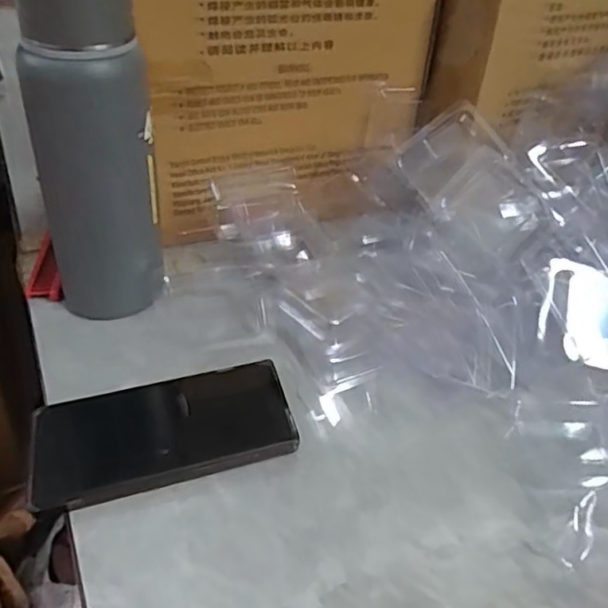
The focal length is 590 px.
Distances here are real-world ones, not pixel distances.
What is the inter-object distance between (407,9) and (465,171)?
156 mm

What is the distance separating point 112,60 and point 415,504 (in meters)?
0.342

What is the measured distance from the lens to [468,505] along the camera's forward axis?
0.396 meters

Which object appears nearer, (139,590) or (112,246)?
(139,590)

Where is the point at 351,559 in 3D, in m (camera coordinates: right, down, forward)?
(0.028, 0.146, 0.363)

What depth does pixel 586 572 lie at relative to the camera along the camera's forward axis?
36.6 centimetres

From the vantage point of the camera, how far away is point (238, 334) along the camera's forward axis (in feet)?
1.613

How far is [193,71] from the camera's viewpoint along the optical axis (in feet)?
1.553

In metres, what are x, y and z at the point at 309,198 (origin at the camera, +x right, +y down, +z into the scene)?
(0.006, -0.108, 0.596)

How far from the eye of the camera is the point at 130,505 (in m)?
0.383

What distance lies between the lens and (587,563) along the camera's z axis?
371 mm

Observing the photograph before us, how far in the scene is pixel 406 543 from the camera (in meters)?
0.371

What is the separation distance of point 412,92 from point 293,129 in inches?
4.85

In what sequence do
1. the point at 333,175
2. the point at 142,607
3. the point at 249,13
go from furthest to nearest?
the point at 333,175, the point at 249,13, the point at 142,607

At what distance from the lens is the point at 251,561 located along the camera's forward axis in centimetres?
36.1

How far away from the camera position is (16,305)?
1.067 meters

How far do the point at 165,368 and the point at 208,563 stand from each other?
0.142 metres

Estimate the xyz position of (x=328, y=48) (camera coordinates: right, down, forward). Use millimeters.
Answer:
(21, -227, 504)

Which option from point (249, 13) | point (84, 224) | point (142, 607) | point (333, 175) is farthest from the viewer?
point (333, 175)

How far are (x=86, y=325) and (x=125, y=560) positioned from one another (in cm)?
19.9

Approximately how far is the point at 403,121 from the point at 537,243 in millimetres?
174

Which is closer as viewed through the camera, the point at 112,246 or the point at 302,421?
the point at 302,421

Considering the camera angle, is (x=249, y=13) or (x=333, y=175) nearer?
(x=249, y=13)
